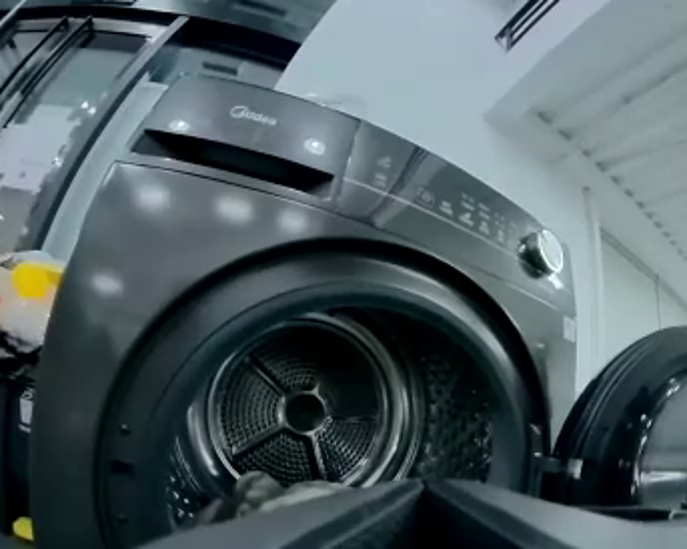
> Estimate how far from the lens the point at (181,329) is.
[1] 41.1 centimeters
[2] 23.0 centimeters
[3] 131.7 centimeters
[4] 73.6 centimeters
[2] 23.0 centimeters
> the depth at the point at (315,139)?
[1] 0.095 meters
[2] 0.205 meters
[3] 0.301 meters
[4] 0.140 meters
[3] 0.301 meters
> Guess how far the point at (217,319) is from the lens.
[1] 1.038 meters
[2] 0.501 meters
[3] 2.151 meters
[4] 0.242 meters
[4] 0.242 meters
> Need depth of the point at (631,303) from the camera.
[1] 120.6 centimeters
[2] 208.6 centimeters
[2] 208.6 centimeters
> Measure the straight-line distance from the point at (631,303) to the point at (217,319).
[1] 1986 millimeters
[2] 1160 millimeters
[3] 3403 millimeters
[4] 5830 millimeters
[3] 3403 millimeters
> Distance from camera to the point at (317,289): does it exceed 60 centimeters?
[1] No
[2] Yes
[1] No
